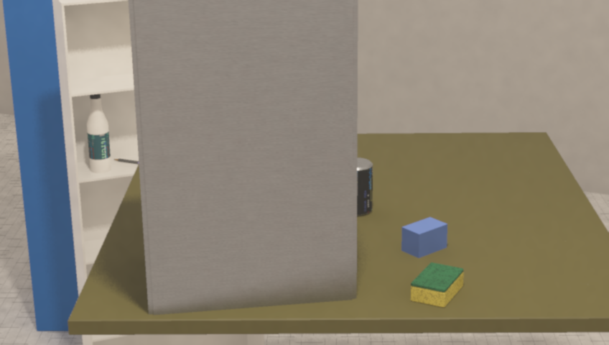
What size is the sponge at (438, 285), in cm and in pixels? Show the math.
Actual size ≈ 8.8 cm
Edges: (413, 280), (459, 289)
Size in the image = sqrt((459 - 413)^2 + (289 - 280)^2) = 47 px
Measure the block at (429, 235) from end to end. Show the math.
Actual size ≈ 9.5 cm
Edges: (401, 245), (447, 229)
Size in the image = sqrt((447 - 401)^2 + (245 - 229)^2) = 49 px
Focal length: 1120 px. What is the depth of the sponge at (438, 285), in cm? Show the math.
Distance from the camera = focal length * actual size / size in the image = 1120 * 8.8 / 47 = 209.7 cm
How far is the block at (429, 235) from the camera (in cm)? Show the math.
Distance from the camera = focal length * actual size / size in the image = 1120 * 9.5 / 49 = 217.1 cm
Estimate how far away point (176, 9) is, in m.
1.794
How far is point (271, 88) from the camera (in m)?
1.861
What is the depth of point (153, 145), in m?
1.865
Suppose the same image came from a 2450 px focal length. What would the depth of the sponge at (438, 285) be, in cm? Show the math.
Distance from the camera = focal length * actual size / size in the image = 2450 * 8.8 / 47 = 458.7 cm
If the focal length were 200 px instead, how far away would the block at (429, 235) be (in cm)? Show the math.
Distance from the camera = focal length * actual size / size in the image = 200 * 9.5 / 49 = 38.8 cm
